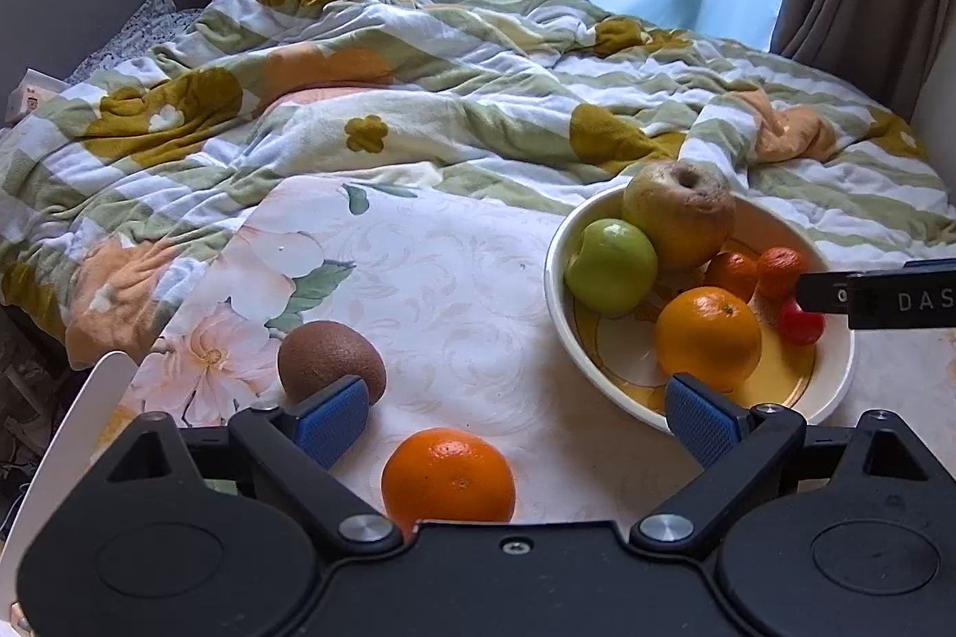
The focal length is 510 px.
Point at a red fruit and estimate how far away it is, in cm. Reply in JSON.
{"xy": [798, 326], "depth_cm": 27.5}
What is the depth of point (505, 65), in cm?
83.8
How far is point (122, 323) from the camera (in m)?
0.512
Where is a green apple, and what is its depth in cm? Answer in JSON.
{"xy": [612, 267], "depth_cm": 26.9}
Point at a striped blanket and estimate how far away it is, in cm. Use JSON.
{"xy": [524, 95], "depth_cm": 77.6}
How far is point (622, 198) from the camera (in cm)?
33.3
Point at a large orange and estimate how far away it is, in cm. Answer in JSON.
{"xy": [441, 474], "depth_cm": 19.1}
